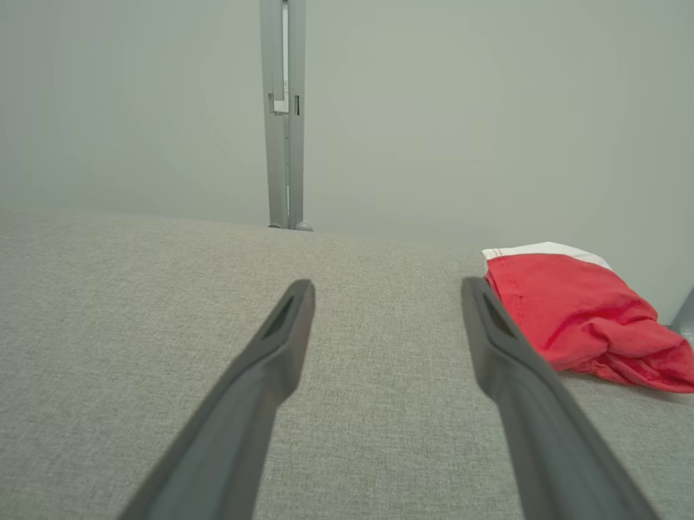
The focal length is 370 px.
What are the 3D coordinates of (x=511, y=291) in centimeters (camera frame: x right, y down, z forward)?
(14.4, 2.7, 31.2)

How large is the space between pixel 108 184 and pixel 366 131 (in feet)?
1.722

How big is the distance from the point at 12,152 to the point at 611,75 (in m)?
1.133

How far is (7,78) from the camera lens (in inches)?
26.76

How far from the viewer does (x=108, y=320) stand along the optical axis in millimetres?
290

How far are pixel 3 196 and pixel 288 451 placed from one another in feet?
3.011

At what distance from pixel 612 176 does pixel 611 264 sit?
0.201 metres

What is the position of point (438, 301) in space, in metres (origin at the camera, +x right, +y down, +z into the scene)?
(0.089, 0.040, 0.351)

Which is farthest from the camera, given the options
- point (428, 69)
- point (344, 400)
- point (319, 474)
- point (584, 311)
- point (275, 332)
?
point (428, 69)

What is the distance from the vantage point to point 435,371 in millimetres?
271

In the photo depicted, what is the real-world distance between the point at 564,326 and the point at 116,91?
79.7cm

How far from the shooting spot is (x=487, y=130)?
0.659 m

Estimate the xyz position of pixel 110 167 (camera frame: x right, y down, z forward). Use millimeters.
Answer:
(-460, -180, 742)

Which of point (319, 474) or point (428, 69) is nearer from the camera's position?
point (319, 474)

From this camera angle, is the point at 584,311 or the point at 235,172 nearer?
the point at 584,311

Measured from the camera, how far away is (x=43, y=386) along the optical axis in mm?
236

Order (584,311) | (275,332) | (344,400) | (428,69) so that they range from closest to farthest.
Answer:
(275,332), (344,400), (584,311), (428,69)

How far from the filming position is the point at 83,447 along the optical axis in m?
0.205

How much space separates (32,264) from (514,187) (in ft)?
2.382

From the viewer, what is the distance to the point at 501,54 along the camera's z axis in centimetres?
60.7

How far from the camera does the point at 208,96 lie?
67.6cm

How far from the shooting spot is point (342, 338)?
0.965 feet
